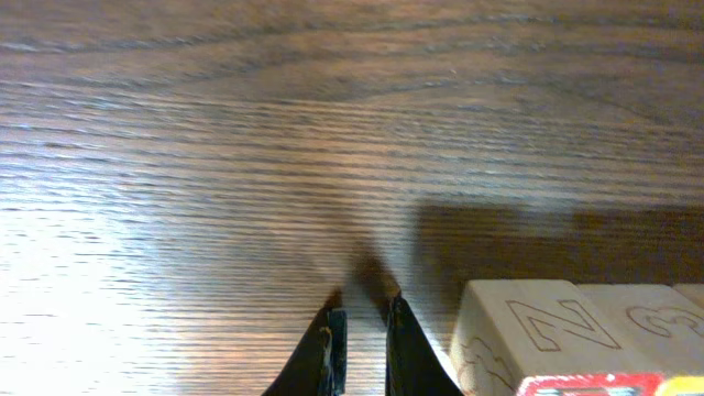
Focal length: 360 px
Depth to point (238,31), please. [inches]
2.7 in.

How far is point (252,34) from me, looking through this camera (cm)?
6.8 cm.

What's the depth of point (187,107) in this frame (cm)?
7.3 cm.

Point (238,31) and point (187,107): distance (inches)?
0.7 in.

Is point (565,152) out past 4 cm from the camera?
Yes.

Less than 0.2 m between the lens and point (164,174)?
Yes.

